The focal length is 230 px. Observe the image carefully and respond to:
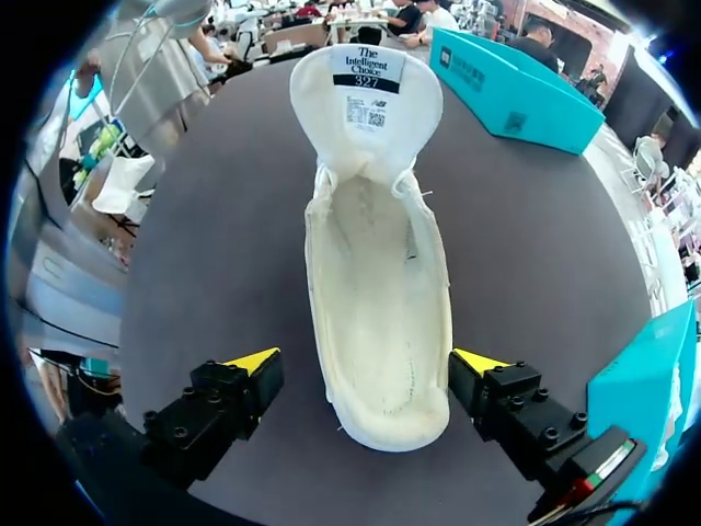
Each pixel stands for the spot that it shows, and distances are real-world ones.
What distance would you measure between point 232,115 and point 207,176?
0.211 metres

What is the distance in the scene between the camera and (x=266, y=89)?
0.404 metres

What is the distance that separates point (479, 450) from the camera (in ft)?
0.490

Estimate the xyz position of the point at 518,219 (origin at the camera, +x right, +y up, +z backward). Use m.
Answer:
(0.193, 0.063, -0.242)

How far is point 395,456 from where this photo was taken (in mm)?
154

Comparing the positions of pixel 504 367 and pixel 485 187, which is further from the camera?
pixel 485 187

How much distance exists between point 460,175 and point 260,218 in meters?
0.257

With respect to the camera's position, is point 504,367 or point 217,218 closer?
point 504,367

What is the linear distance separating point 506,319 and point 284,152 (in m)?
0.353

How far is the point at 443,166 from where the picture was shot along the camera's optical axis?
0.898 feet

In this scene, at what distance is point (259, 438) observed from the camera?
6.21 inches

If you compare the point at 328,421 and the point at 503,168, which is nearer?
the point at 328,421

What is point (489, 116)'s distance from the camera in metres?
0.297

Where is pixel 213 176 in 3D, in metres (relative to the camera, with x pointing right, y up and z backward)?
(-0.240, 0.145, -0.281)

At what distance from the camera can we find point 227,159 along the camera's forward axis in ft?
0.969

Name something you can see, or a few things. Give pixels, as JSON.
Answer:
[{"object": "tongue", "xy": [367, 92]}]

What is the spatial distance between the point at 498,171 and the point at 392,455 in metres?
0.371

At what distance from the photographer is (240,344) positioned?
7.58 inches
